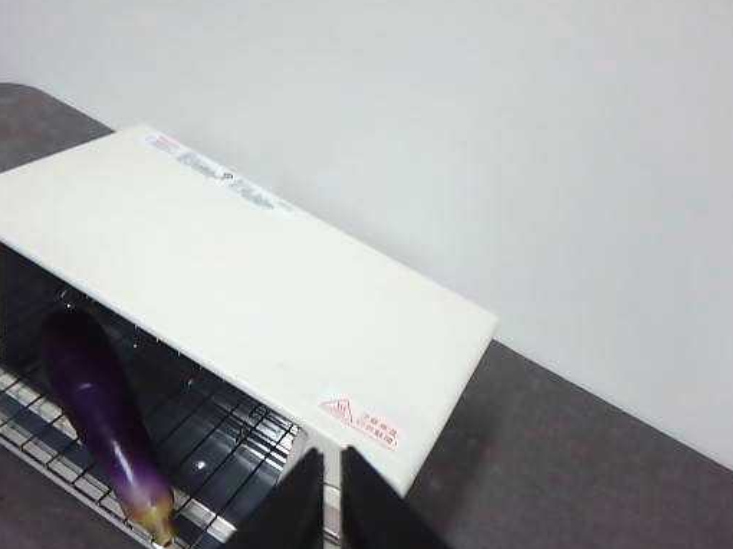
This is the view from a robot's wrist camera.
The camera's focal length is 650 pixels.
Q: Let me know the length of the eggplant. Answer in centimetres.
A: About 19.0 centimetres.
